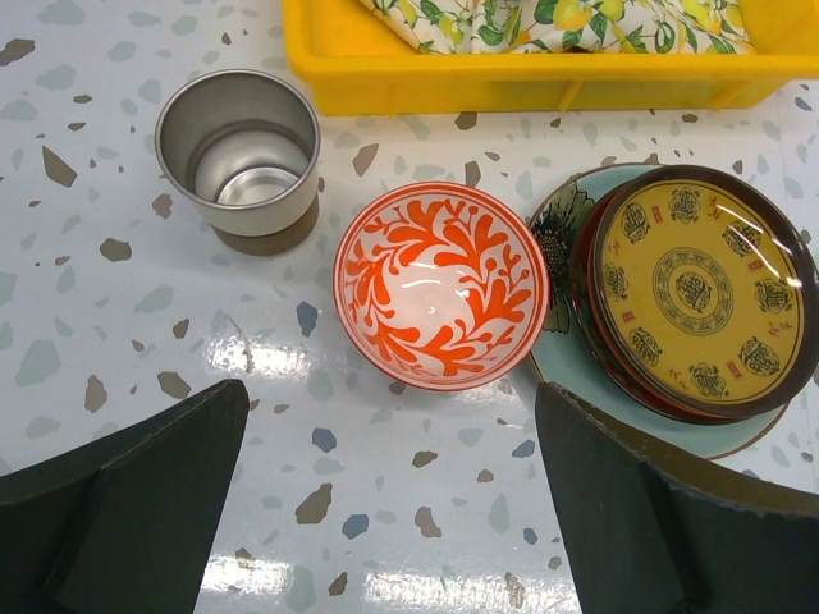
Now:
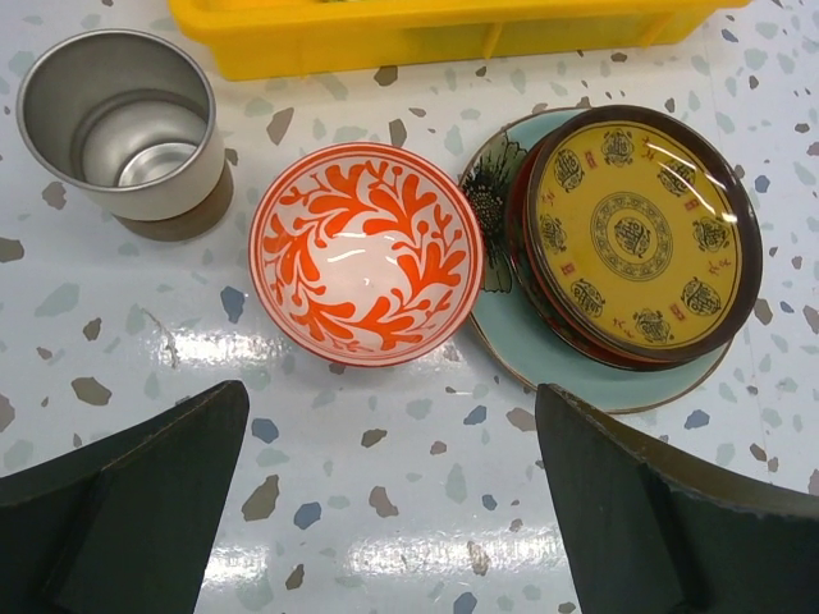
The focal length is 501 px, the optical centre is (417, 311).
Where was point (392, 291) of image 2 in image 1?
[455, 321]
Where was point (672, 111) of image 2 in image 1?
[740, 173]
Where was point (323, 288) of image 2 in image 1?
[392, 312]
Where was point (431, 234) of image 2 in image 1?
[498, 272]
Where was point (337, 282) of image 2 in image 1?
[405, 307]
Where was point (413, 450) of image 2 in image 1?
[461, 476]
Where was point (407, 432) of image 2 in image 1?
[457, 458]
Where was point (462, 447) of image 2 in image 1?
[508, 478]
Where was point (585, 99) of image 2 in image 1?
[654, 155]
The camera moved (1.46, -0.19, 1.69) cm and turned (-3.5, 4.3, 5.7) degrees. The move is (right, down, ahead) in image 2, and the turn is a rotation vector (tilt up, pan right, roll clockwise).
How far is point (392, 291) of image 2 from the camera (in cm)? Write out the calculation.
Match in image 1: (455, 321)
Lens distortion: small
With the camera's turn undone = (455, 321) rotated by (3.5, -4.3, -5.7) degrees = (417, 288)
Disparity in x = 417 - 392 = 25 px
Pixels from centre = 417 - 417 = 0 px
Depth = (focal length × move right - pixels from centre × move ahead) / disparity = (501 × 1.46 - 0 × 1.69) / 25 = (731.46 - 0) / 25 = 731.46 / 25 = 29.3 cm
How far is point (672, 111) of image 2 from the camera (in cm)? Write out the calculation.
Match in image 1: (740, 173)
Lens distortion: small
With the camera's turn undone = (740, 173) rotated by (3.5, -4.3, -5.7) degrees = (679, 117)
Disparity in x = 679 - 672 = 7 px, too small to triangulate
Estimated depth ≈ 36.6 cm
